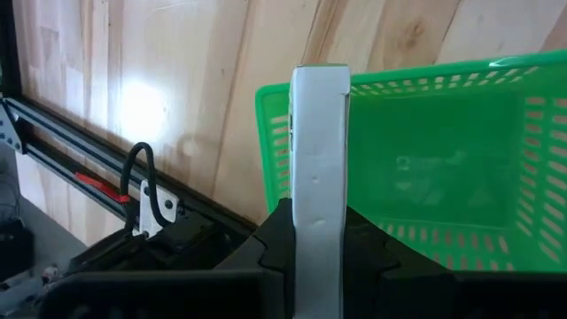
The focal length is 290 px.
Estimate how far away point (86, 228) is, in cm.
41.3
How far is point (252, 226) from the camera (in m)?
0.26
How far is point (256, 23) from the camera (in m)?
0.22
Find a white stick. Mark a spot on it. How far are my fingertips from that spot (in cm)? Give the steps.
Where the fingertips would meet: at (312, 212), depth ≈ 11.0 cm
White stick: at (319, 177), depth ≈ 7.7 cm
Ahead = object depth - fingertip depth = 7.7 - 11.0 = -3.3 cm
Right of the fingertips ≈ -0.1 cm
Down from the fingertips ≈ -1.5 cm
Total distance = √(ahead² + right² + down²) = √((-3.3)² + (-0.1)² + (-1.5)²) = 3.6 cm
